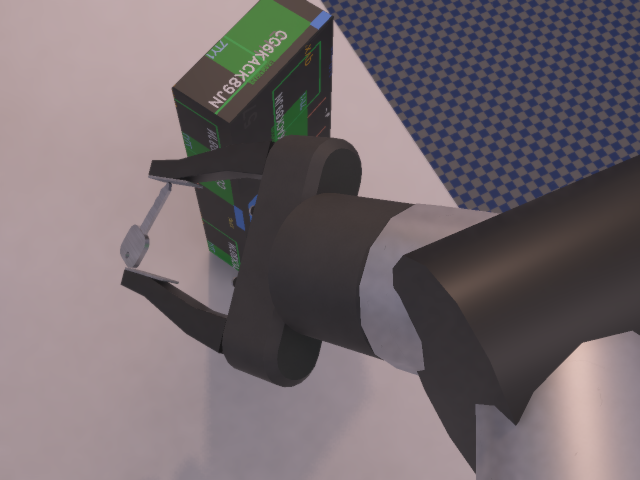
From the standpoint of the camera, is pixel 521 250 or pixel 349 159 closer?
pixel 521 250

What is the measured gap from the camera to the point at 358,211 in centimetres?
36.0

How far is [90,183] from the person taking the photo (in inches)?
27.00

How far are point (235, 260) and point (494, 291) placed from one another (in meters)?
0.39

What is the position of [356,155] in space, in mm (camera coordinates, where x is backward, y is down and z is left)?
(-408, -38, -16)

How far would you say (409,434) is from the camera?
60.0 cm

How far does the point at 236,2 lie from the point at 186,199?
0.631ft

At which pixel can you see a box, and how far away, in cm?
(255, 103), 48.6 cm

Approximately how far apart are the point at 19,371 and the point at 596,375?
0.46m

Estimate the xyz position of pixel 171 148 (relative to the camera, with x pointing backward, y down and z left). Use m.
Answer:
(-0.700, -0.070, 0.114)

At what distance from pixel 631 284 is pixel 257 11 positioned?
1.005ft

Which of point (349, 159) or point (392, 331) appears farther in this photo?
point (349, 159)

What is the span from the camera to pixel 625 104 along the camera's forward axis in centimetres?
153.2

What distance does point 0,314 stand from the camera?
25.10 inches

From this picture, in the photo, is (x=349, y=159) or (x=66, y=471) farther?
(x=66, y=471)

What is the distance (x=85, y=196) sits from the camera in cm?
68.1

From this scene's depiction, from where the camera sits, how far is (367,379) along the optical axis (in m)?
0.62

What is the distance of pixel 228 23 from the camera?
756mm
